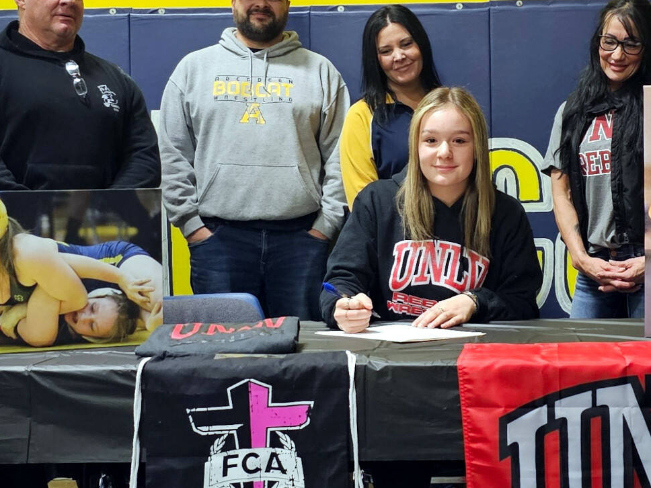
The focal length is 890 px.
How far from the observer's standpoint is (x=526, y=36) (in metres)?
3.30

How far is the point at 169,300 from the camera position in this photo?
228 cm

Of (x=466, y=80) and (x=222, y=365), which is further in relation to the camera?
(x=466, y=80)

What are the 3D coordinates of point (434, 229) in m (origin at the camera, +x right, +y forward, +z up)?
(0.26, 2.10, 0.03)

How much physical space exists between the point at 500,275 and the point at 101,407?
3.31 ft

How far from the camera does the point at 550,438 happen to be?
1.44 m

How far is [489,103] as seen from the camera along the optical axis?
3.35 meters

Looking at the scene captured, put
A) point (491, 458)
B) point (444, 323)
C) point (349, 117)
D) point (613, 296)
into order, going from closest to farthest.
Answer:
1. point (491, 458)
2. point (444, 323)
3. point (613, 296)
4. point (349, 117)

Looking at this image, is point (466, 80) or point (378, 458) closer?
point (378, 458)

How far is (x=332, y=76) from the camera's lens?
3115 mm

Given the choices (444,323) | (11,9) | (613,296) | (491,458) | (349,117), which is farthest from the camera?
(11,9)

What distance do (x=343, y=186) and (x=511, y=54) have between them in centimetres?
91

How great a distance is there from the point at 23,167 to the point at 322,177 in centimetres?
99

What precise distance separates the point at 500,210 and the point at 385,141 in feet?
2.38

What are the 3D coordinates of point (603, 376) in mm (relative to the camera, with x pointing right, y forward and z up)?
(456, 1428, -217)

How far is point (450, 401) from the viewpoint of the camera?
4.76 ft

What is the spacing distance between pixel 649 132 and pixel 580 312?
898mm

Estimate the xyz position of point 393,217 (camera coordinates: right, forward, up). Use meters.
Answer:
(0.16, 2.14, 0.06)

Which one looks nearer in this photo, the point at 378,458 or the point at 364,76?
the point at 378,458

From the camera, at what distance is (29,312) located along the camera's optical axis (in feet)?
5.46

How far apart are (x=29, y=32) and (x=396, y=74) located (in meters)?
1.10

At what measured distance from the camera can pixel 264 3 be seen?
3008mm

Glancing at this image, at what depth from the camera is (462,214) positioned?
6.86 feet
